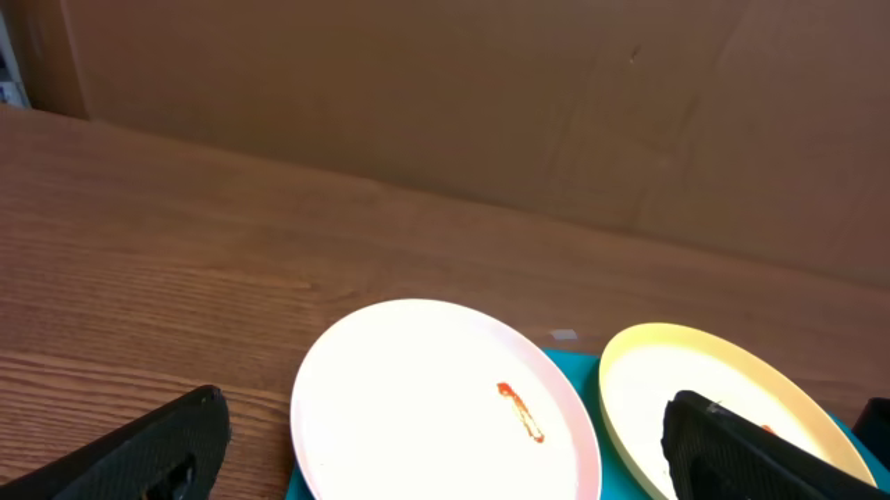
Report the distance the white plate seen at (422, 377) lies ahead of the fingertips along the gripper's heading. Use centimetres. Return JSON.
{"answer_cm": 16.4}

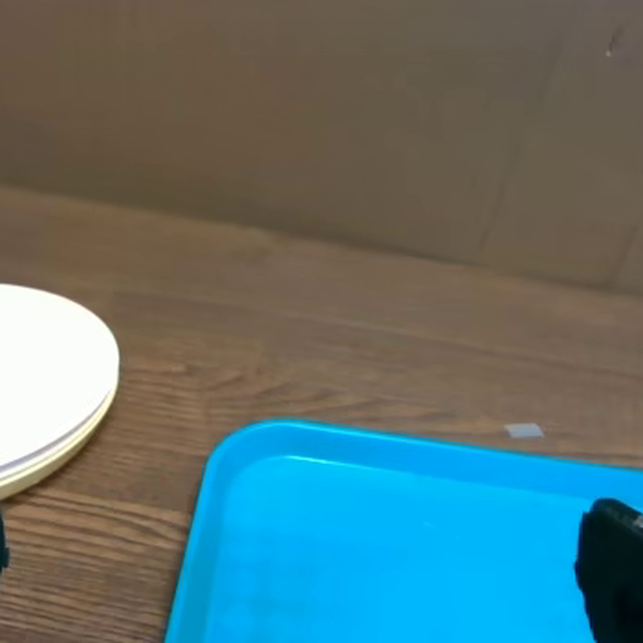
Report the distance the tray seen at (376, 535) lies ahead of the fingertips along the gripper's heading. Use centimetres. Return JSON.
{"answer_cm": 15.0}

